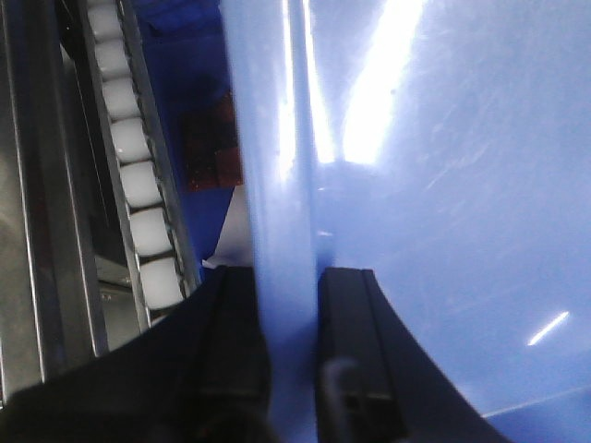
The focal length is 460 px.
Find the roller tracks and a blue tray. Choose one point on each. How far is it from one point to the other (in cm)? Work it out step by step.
Roller tracks: at (130, 149), depth ≈ 32.9 cm
Blue tray: at (443, 185), depth ≈ 14.8 cm
Gap in the image plane ≈ 16.5 cm
Depth gap = 32.9 - 14.8 = 18.1 cm
Distance = √(gap in the image plane² + depth gap²) = √(16.5² + 18.1²) = 24.5 cm
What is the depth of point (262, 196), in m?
0.093
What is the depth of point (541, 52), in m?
0.147
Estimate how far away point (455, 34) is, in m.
0.136
